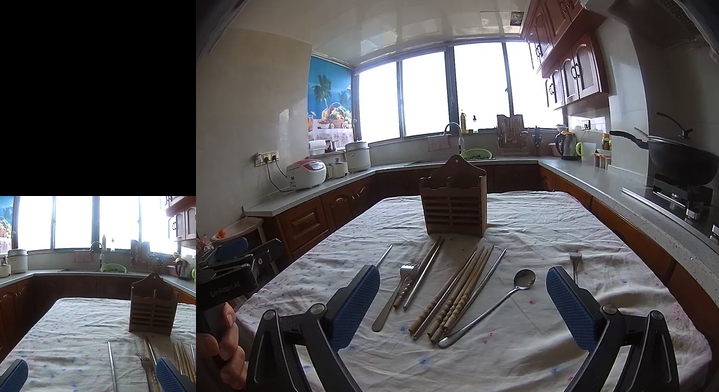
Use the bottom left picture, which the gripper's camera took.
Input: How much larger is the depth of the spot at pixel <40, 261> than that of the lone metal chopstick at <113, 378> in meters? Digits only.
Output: 1.91
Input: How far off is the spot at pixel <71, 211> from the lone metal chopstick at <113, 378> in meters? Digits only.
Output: 2.45
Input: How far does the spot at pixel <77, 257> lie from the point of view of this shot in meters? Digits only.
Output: 2.12
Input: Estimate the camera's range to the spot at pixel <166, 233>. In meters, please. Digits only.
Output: 2.01
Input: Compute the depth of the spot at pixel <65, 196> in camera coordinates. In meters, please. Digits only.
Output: 2.11
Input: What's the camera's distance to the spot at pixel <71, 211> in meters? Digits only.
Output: 2.18
